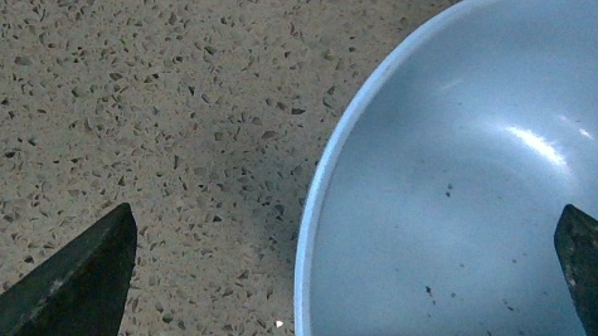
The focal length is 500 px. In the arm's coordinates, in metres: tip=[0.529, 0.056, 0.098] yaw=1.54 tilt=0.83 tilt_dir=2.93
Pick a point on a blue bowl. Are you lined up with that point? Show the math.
Blue bowl: pixel (544, 96)
Spot straight below the gripper: (285, 236)
Gap right in the picture: about 0.076 m
Gap up in the picture: about 0.044 m
Picture right, in the arm's axes = (cos(yaw), sin(yaw)) = (cos(1.54), sin(1.54)) = (0.031, 1.000)
Picture up, in the arm's axes = (-sin(yaw), cos(yaw)) = (-1.000, 0.031)
Move = gap right * picture right + gap up * picture up = 0.076 * (0.031, 1.000) + 0.044 * (-1.000, 0.031) = (-0.042, 0.077) m
Target = tip + move = (0.529, 0.056) + (-0.042, 0.077) = (0.487, 0.133) m
Distance to move = sqrt((-0.042)^2 + 0.077^2) = 0.088 m
Lined up (within 0.02 m)? 0.088 >= 0.02, so no
